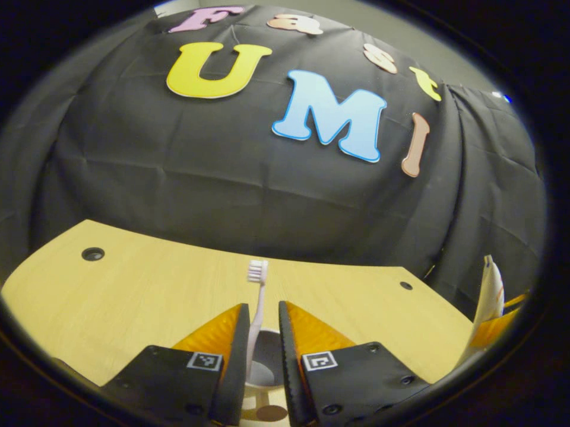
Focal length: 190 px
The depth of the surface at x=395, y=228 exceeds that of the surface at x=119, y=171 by 314 millimeters.
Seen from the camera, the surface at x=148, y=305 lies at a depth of 214 millimeters.
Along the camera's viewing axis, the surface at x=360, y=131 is 598 millimeters out.
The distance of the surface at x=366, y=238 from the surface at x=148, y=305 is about 772 millimeters.
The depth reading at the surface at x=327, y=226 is 687 millimeters.
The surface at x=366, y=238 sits 742 millimeters from the camera.
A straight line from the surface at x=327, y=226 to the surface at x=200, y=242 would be 463 millimeters long.
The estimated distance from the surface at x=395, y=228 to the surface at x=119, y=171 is 1120 millimeters.
